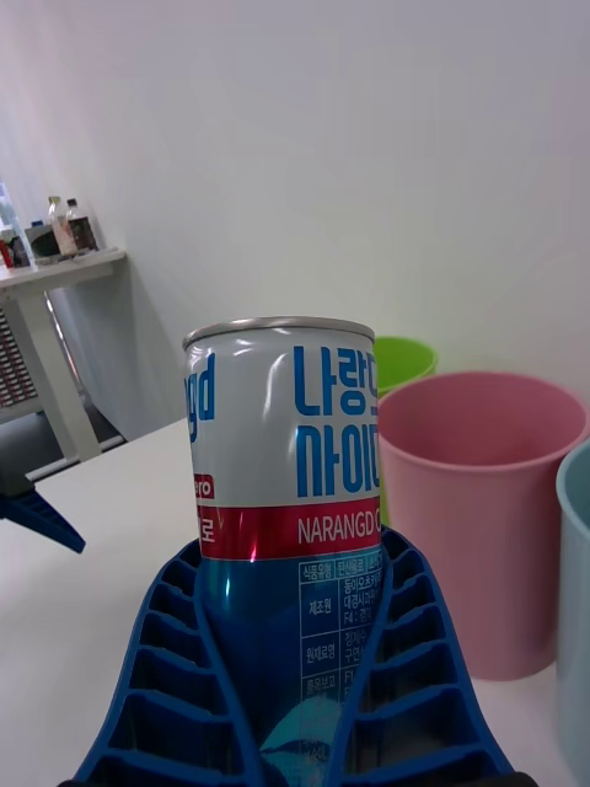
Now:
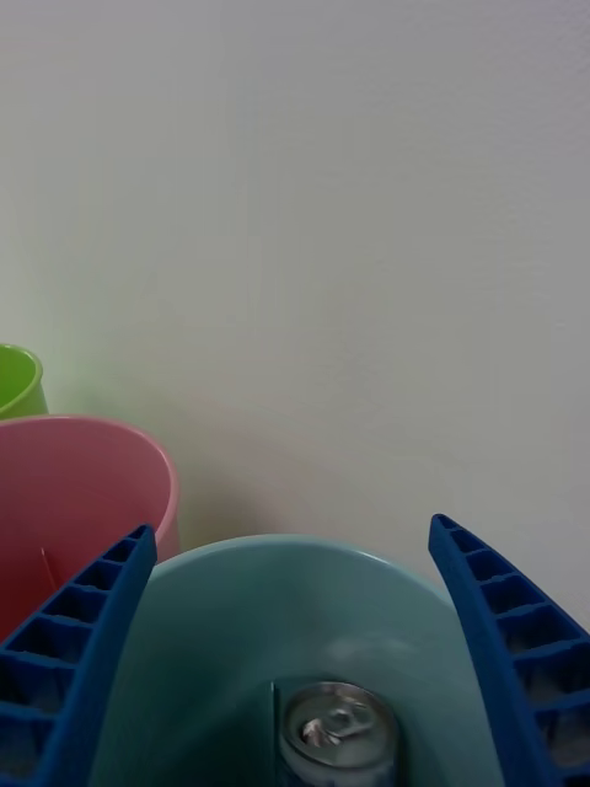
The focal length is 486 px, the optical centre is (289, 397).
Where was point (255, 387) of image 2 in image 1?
out of view
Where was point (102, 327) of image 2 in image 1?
[457, 323]
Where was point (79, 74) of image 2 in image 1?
[459, 151]
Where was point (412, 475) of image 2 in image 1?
out of view
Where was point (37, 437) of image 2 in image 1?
[452, 388]
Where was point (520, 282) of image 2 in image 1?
out of view
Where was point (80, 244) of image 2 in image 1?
[445, 265]
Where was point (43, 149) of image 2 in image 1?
[421, 204]
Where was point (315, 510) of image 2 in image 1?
out of view
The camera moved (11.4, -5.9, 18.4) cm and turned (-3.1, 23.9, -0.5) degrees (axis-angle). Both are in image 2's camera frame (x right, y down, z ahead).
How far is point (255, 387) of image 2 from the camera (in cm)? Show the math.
In image 1: out of view, so can't triangulate
Depth ≈ 35.2 cm
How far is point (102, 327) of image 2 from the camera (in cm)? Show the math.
In image 1: (457, 323)
Lens distortion: small
Corrected for the turn = (457, 323) rotated by (3.1, -23.9, 0.5) degrees = (249, 301)
Parallax in x = 249 - 102 = 147 px
Pixels from centre = 249 - 289 = -40 px
Depth = (focal length × move right - pixels from centre × move ahead) / parallax = (486 × 11.4 - (-40) × 18.4) / 147 = (5540.4 - (-736)) / 147 = 6276.4 / 147 = 42.7 cm
